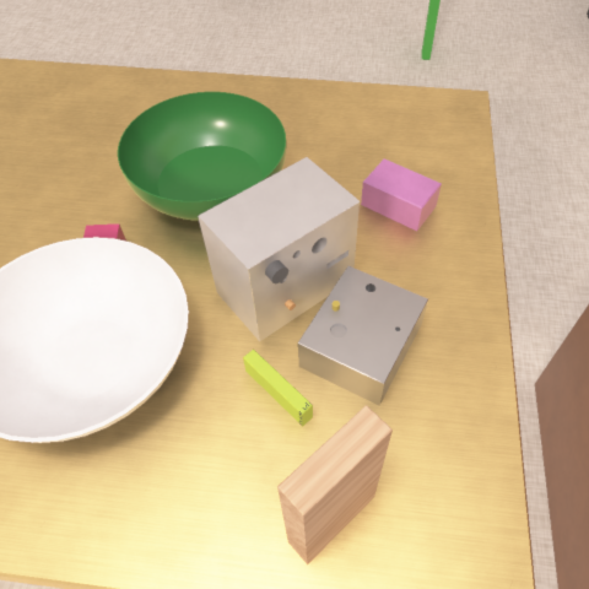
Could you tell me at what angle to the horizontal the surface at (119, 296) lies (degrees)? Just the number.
35
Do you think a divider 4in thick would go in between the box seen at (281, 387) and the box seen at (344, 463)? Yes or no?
no
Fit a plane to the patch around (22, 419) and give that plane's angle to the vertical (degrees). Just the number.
47
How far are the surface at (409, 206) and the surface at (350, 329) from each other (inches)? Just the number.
7
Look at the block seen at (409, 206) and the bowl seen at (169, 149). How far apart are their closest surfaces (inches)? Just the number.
3
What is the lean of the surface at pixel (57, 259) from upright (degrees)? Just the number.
26
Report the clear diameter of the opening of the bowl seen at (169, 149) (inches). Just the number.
7
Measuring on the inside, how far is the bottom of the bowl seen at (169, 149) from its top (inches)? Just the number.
2
